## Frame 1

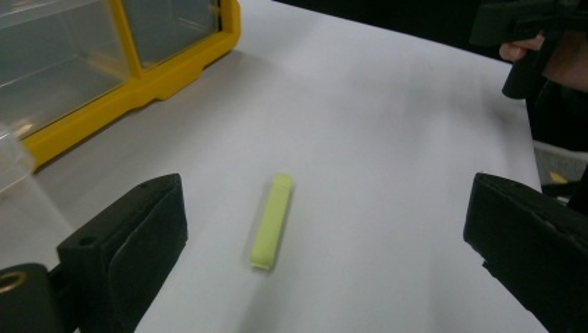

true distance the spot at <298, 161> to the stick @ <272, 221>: 6 cm
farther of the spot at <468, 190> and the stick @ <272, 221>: The spot at <468, 190>
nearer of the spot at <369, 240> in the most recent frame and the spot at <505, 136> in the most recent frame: The spot at <369, 240> in the most recent frame
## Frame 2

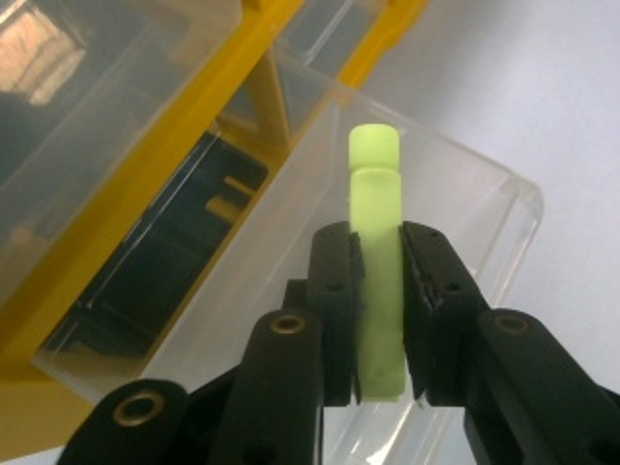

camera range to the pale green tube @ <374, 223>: 9 cm
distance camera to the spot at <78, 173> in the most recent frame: 11 cm
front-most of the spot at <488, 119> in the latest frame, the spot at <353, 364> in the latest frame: The spot at <353, 364> in the latest frame
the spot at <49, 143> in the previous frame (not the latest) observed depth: 20 cm
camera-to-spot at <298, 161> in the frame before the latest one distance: 24 cm
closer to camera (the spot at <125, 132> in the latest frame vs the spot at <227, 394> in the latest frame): The spot at <227, 394> in the latest frame
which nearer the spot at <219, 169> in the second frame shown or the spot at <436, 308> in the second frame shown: The spot at <436, 308> in the second frame shown
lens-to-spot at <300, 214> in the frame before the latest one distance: 20 cm
